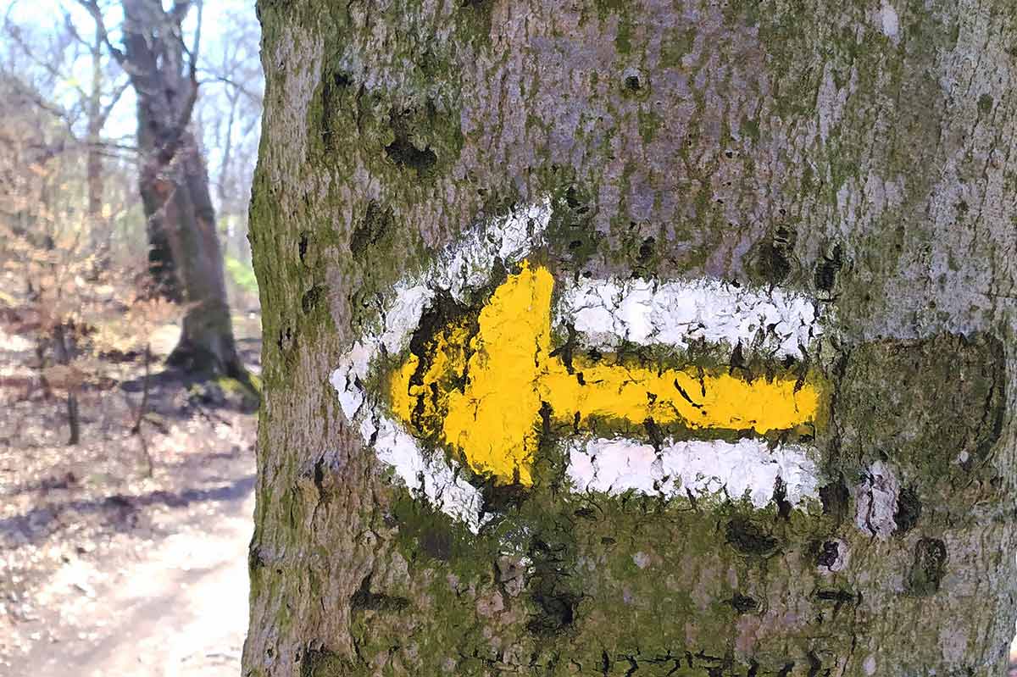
Estimate the physical length of the painted trail marker from the picture. Answer in cm.

18.0

